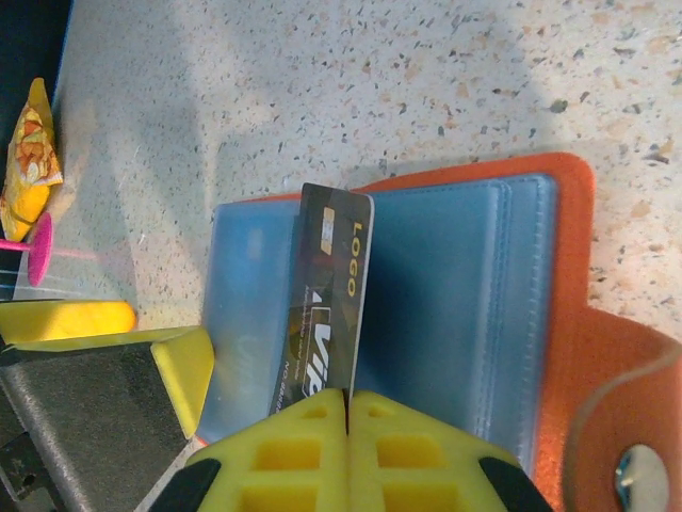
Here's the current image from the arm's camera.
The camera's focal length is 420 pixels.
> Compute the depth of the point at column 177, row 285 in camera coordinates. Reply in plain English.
Looking through the camera, the point at column 177, row 285 is about 21.0 cm away.
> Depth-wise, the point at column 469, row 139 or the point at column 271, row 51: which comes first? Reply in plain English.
When the point at column 469, row 139 and the point at column 271, row 51 are compared by distance to the camera, the closer is the point at column 469, row 139.
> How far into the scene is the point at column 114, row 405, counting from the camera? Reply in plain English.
The range from the camera to the point at column 114, row 405 is 11.8 cm.
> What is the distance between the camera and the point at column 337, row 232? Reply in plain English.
The distance from the camera to the point at column 337, row 232 is 9.8 cm.
